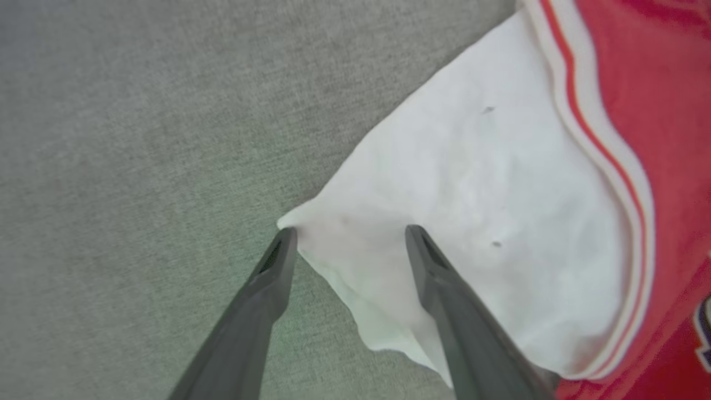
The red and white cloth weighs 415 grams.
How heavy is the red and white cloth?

The red and white cloth weighs 415 grams.

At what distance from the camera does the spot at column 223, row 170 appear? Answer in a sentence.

The camera's distance to the spot at column 223, row 170 comes out to 0.109 m.

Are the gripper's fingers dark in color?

Yes, both gripper fingers are dark.

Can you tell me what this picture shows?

Two dark gripper fingers reach toward a red and white piece of fabric, possibly a garment, lying on a plain greyish surface.

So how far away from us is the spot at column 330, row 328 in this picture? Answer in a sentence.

The depth of the spot at column 330, row 328 is 0.118 m.

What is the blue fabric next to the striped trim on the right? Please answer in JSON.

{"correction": "The fabric next to the striped trim is red, not blue.", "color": "red"}

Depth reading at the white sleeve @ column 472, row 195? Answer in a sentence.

The white sleeve @ column 472, row 195 is at a depth of 0.103 m.

